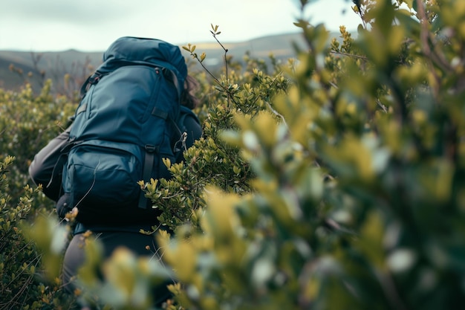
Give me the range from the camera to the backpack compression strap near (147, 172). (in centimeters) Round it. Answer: That's 265 centimeters.
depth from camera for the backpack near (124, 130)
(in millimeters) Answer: Roughly 2693 millimeters.
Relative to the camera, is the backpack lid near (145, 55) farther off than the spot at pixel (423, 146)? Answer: Yes.
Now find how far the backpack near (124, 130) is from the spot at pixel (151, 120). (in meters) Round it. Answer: That's roughly 0.11 meters.
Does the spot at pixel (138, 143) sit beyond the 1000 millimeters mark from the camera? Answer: Yes.
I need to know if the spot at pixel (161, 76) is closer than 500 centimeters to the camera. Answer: Yes.
